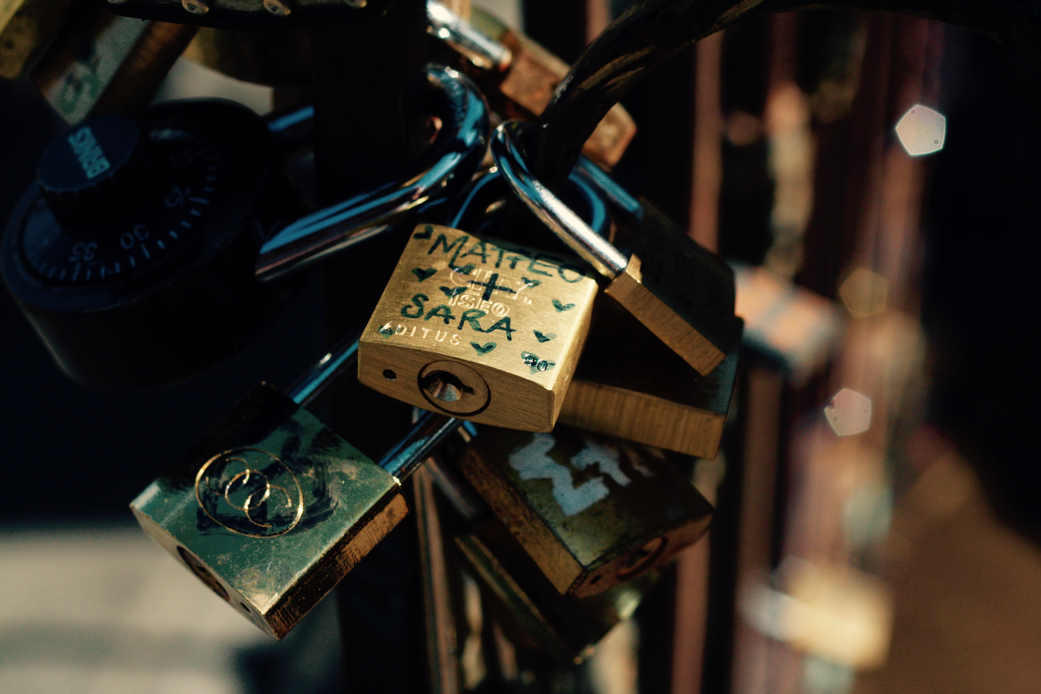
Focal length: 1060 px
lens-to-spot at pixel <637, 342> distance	209 mm.
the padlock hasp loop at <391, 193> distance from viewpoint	198 mm.
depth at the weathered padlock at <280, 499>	191 mm.
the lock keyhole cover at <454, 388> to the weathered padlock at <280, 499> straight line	39 mm.
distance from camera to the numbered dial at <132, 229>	210 mm.
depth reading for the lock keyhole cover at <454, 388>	181 mm.
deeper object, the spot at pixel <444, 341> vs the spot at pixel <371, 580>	The spot at pixel <371, 580>.
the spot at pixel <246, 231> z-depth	207 mm.
